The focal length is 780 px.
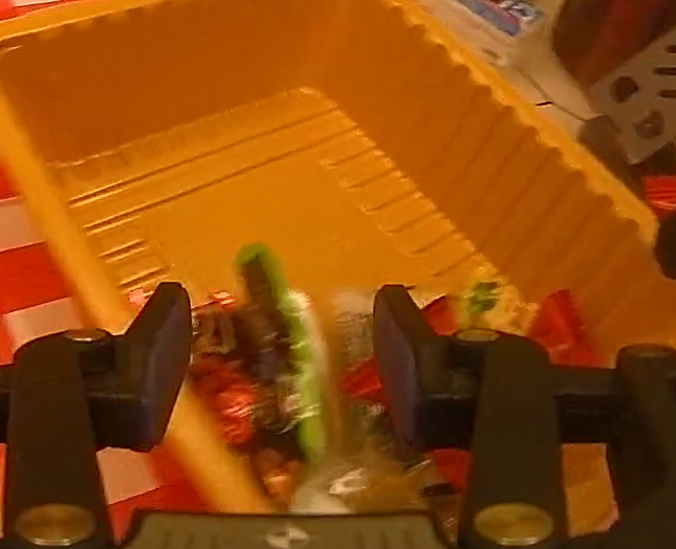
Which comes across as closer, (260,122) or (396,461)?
(396,461)

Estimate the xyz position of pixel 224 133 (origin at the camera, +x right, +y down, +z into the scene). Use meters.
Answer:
(-0.054, -0.066, 0.364)

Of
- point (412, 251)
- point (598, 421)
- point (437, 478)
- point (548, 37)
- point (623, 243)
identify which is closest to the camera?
point (598, 421)

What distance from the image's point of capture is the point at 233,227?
1.098ft

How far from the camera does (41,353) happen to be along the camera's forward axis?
97 millimetres

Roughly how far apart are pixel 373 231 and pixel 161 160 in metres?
0.101

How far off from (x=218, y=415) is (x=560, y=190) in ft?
0.568

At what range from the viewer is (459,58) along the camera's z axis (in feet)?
1.130

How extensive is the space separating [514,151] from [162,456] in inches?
7.64

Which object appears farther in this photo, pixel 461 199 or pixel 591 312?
pixel 461 199

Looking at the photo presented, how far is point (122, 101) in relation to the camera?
1.070 feet

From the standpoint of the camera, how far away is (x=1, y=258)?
0.957 feet

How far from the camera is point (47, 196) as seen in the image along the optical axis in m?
0.237

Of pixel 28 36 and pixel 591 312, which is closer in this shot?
pixel 28 36

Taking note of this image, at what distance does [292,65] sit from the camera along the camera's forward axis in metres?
0.385

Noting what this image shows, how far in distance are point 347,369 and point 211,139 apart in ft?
0.446

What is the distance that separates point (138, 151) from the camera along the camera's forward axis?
1.124 ft

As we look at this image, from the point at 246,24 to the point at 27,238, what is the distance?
143mm

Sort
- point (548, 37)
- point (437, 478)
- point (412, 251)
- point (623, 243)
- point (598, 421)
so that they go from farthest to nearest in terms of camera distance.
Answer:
point (548, 37), point (412, 251), point (623, 243), point (437, 478), point (598, 421)

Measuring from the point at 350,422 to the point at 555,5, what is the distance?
388mm

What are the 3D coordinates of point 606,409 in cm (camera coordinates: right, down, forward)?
(3.5, 1.9, 9.8)

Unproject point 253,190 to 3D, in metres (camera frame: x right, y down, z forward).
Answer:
(-0.038, -0.038, 0.349)

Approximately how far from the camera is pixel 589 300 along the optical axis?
1.080ft
